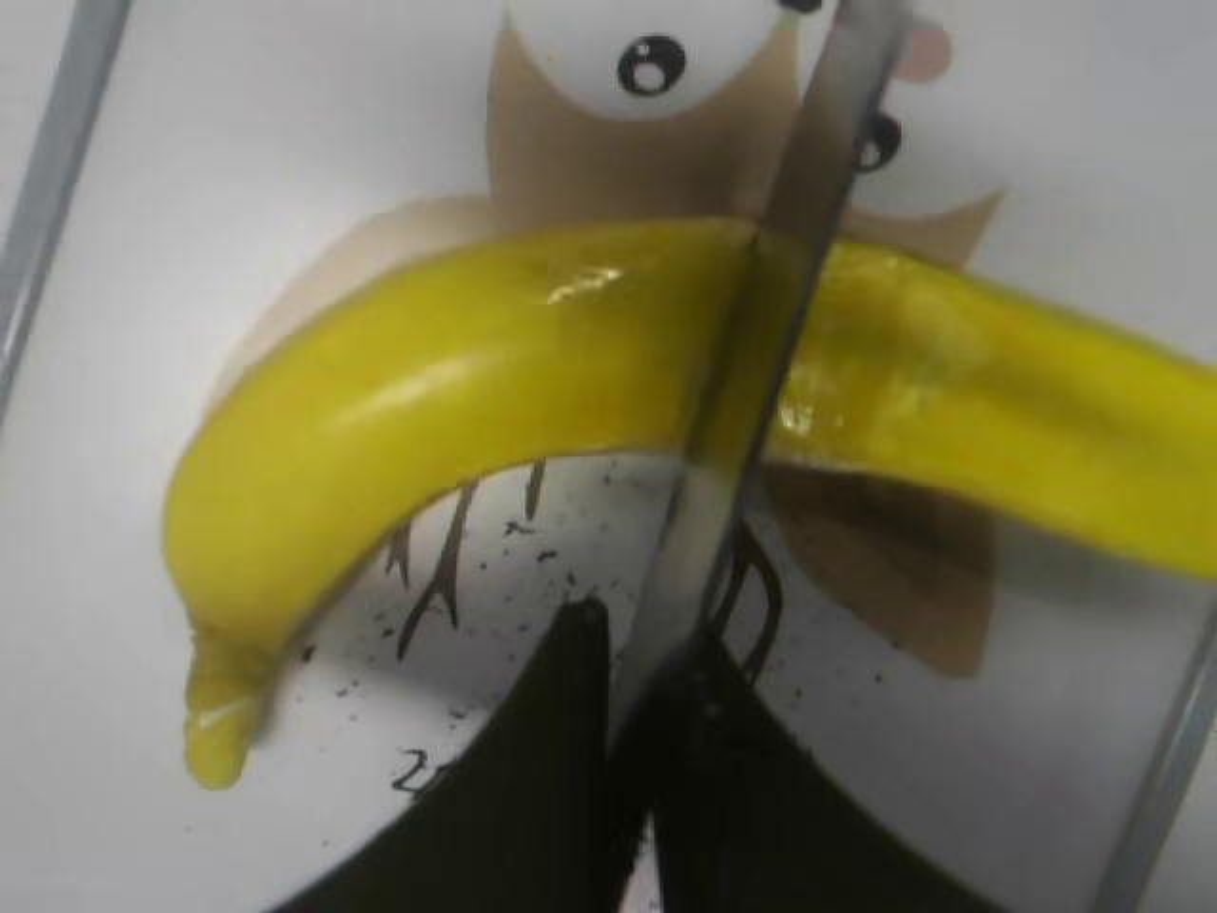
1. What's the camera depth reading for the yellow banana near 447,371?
114 millimeters
